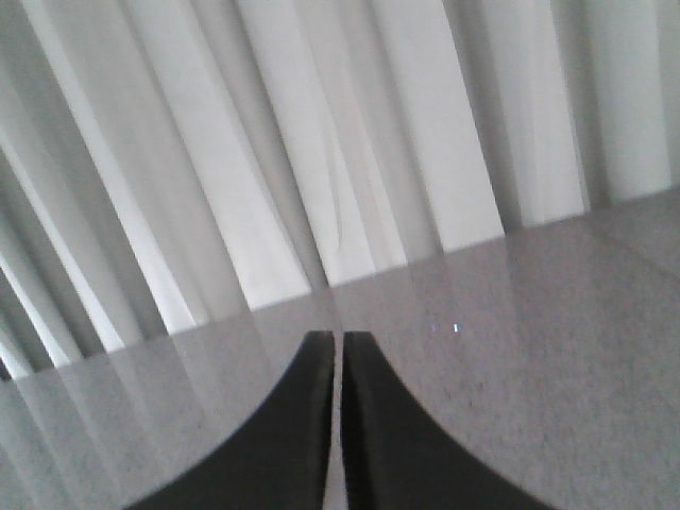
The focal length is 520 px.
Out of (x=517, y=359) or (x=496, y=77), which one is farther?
(x=496, y=77)

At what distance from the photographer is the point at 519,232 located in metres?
0.79

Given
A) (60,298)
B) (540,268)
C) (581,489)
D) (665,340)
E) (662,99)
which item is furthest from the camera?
(60,298)

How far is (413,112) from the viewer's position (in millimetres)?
729

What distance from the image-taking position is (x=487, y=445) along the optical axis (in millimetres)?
426

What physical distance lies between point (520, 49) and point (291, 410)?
2.368ft

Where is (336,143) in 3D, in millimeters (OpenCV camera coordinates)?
(-1, -138, 734)

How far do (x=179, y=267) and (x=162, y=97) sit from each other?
0.25 m

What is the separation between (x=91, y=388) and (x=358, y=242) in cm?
43.0

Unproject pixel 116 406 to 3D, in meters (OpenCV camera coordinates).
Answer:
(-0.280, 0.208, 0.670)

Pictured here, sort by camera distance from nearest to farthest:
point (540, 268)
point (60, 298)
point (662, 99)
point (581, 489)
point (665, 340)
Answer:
point (581, 489)
point (665, 340)
point (540, 268)
point (662, 99)
point (60, 298)

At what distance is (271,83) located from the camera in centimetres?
71.9

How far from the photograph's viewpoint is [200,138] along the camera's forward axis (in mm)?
740

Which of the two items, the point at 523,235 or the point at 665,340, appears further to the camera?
the point at 523,235

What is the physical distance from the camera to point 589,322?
53.6cm

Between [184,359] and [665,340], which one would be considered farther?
[184,359]

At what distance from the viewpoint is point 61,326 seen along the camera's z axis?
83.7 cm

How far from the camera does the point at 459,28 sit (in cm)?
71.4

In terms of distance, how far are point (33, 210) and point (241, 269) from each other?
0.31m

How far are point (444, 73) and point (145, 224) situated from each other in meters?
0.48

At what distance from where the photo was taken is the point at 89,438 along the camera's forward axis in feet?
2.03

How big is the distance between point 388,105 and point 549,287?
32.3cm

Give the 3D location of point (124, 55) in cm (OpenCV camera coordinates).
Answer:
(-28.3, -24.9, 70.4)
